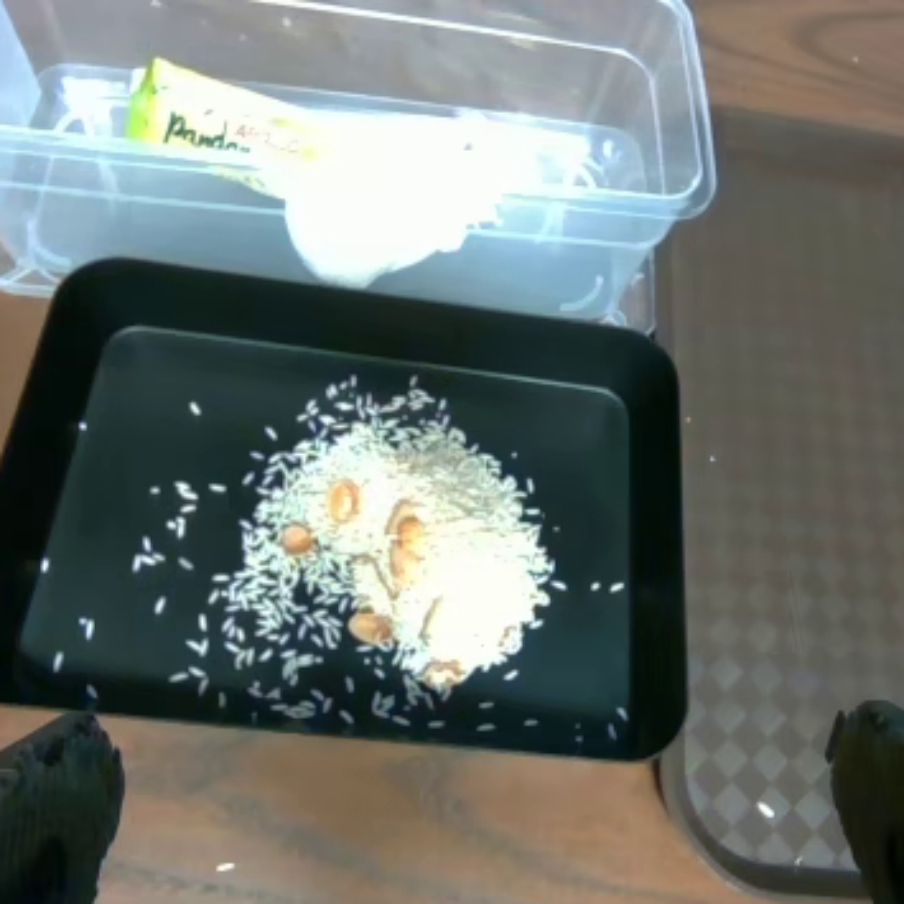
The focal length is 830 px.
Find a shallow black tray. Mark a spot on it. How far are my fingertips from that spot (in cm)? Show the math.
Where the fingertips would meet: at (459, 752), depth ≈ 9.5 cm
Shallow black tray: at (164, 334), depth ≈ 38.3 cm
Forward = object depth − fingertip depth = 38.3 − 9.5 = 28.8 cm
Right of the fingertips ≈ -14.0 cm
Down from the fingertips ≈ -9.2 cm
Total distance = √(forward² + right² + down²) = √(28.8² + (-14.0)² + (-9.2)²) = 33.3 cm
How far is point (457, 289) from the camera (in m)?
0.388
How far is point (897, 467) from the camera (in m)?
0.409
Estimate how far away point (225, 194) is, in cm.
31.9
